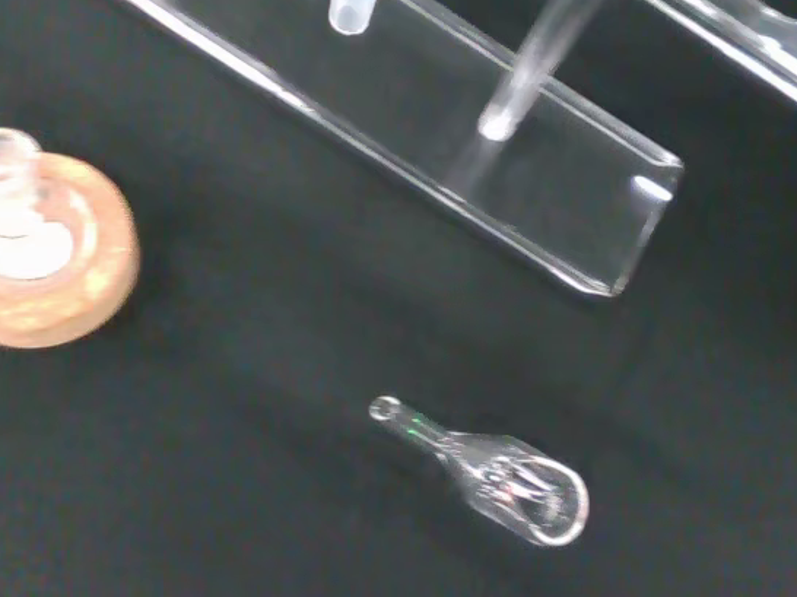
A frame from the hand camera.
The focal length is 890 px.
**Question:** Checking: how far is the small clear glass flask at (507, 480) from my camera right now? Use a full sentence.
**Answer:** The camera depth at the small clear glass flask at (507, 480) is 40.5 centimeters.

